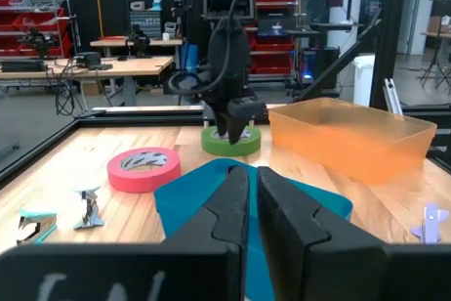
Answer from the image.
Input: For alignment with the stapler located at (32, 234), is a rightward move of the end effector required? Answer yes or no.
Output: no
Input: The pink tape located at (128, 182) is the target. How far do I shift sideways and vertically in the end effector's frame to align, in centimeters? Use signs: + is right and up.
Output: [-15.5, -18.0]
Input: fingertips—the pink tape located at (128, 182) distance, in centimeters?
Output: 39.7
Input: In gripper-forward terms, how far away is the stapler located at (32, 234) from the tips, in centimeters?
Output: 22.0
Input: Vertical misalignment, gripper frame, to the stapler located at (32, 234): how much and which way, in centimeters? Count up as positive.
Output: -19.8
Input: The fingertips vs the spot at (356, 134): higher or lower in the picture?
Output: lower
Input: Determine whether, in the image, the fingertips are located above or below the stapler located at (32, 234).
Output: above
